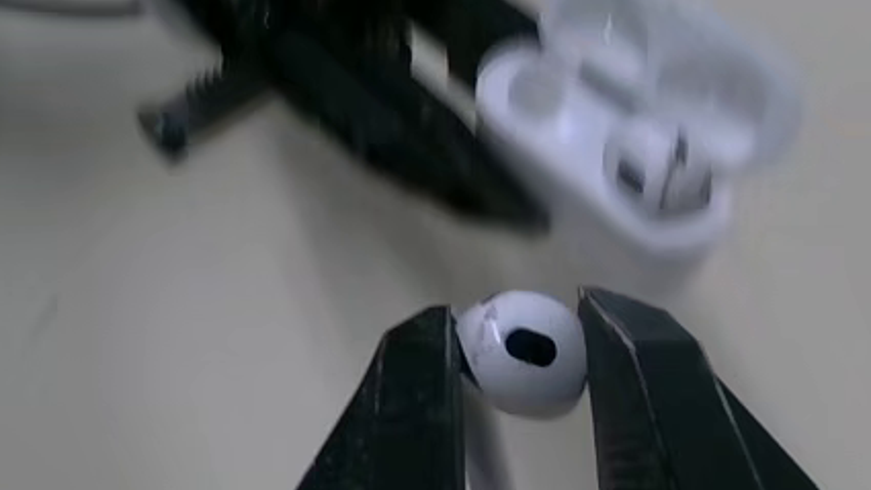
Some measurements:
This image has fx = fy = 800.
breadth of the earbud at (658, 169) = 2.1 cm
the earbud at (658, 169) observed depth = 14.0 cm
